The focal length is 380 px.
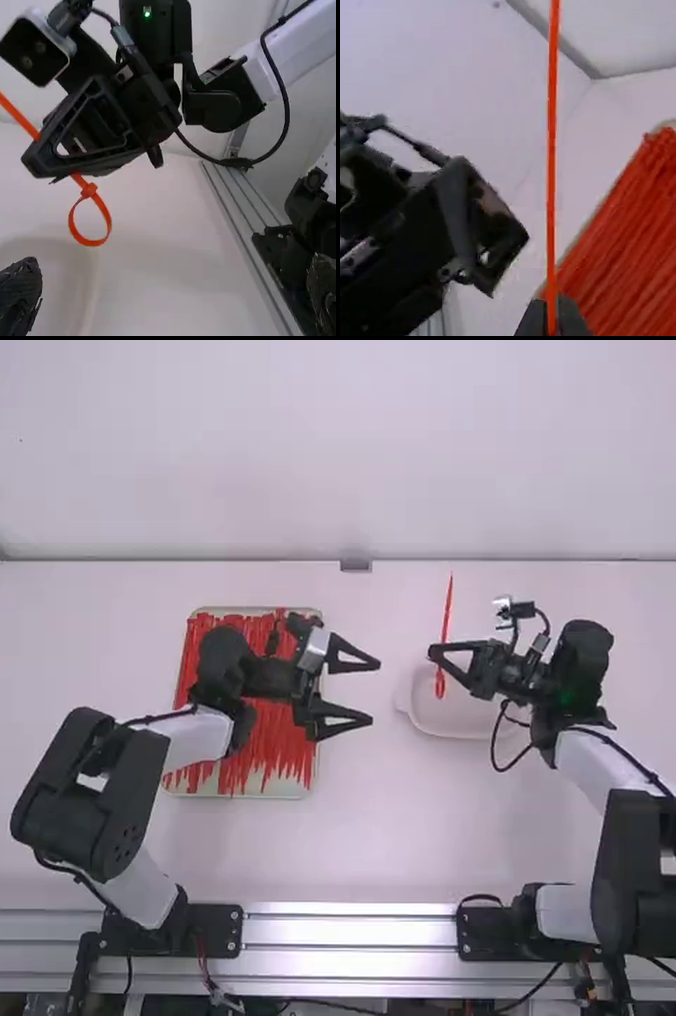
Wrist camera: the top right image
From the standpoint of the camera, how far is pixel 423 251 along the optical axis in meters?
0.24

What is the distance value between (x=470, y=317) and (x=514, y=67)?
57.5 cm

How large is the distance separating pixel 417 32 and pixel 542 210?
48.5 centimetres

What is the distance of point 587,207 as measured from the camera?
24.11 inches

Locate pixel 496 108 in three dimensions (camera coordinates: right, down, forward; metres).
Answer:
(-0.027, -0.144, 0.922)

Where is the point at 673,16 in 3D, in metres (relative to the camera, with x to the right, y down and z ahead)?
(0.261, -0.240, 0.571)

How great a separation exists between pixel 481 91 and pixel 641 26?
39.9 centimetres

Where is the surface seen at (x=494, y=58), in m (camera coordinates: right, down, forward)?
(-0.029, -0.260, 0.910)

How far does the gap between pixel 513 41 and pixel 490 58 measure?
71 mm

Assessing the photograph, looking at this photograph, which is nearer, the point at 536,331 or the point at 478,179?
the point at 536,331

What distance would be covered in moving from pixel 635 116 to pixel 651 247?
312mm

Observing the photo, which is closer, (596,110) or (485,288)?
(485,288)

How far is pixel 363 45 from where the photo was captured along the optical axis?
2.774ft

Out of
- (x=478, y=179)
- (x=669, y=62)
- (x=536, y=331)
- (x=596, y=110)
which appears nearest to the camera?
(x=536, y=331)

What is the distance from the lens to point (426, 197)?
0.23m

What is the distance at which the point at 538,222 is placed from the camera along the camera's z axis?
72.5cm

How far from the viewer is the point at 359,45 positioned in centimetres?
84.4

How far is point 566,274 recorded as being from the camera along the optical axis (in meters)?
0.53

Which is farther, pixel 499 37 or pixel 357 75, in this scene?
pixel 499 37

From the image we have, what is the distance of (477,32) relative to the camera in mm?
894

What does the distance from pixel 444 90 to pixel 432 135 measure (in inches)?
4.23

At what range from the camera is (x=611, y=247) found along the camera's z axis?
0.48 meters

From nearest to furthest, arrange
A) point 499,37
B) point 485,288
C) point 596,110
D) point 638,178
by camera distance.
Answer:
point 485,288 → point 638,178 → point 596,110 → point 499,37
